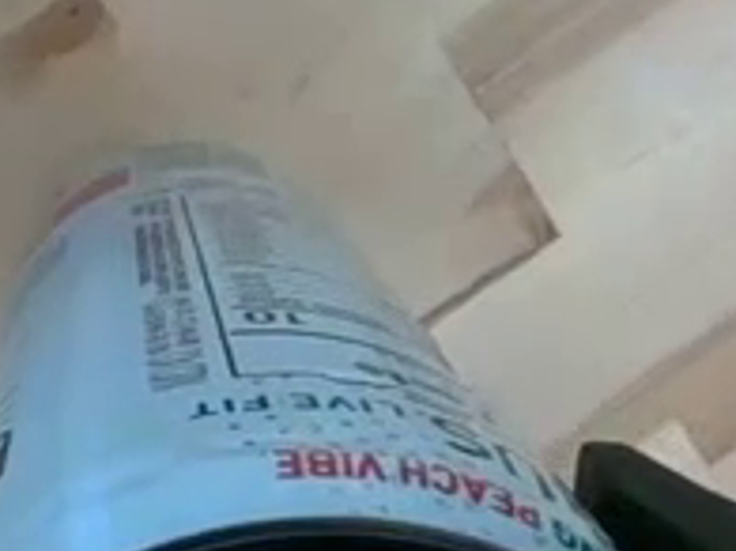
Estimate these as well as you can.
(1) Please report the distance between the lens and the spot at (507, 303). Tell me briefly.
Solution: 9.6 inches or so.
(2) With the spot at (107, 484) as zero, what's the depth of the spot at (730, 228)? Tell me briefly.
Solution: by 6.6 inches
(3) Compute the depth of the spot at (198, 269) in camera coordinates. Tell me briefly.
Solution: Looks like 5.1 inches.
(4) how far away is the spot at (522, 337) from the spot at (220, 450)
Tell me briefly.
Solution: 6.6 inches
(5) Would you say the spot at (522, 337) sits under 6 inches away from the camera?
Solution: no
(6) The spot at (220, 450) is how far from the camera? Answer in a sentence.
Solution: It's about 3.2 inches away.
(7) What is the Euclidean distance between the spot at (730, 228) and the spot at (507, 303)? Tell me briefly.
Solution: About 1.8 inches apart.
